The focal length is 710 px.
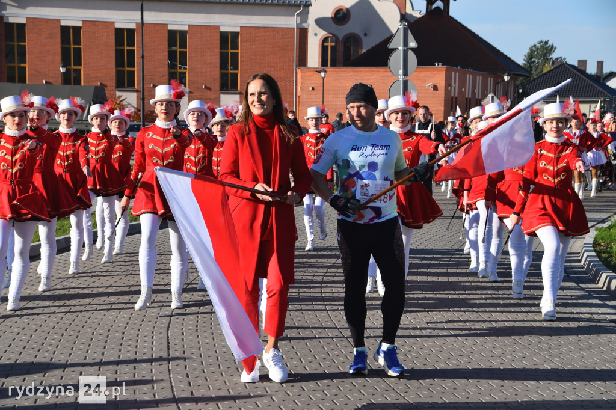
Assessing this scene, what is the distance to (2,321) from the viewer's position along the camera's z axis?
277 inches

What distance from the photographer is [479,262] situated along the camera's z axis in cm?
957

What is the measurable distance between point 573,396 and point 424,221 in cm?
329

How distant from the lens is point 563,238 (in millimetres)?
7500

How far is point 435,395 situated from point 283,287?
4.28 ft

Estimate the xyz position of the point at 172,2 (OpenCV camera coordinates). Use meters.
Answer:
(-9.43, -14.13, 49.84)

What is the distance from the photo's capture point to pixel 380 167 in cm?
530

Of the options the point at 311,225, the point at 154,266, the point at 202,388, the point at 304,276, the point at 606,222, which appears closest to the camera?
the point at 202,388

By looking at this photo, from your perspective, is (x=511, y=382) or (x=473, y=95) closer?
(x=511, y=382)

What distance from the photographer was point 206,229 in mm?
5094

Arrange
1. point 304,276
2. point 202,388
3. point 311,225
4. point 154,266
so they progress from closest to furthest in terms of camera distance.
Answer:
point 202,388 < point 154,266 < point 304,276 < point 311,225

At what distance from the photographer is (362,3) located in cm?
5381

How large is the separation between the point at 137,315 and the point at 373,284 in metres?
2.80

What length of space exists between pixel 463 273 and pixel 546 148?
2822 mm

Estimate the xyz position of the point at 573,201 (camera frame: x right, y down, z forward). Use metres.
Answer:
(2.73, -0.04, 7.34)

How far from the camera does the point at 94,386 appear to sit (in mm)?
5117

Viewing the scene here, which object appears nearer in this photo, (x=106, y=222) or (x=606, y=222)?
(x=106, y=222)

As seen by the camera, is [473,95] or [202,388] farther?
[473,95]

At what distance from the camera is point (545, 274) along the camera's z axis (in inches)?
288

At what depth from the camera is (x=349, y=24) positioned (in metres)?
54.1

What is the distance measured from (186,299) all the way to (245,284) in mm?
3114

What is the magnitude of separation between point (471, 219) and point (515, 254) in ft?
6.00

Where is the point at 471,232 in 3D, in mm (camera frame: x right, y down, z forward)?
(2286, 392, 9992)
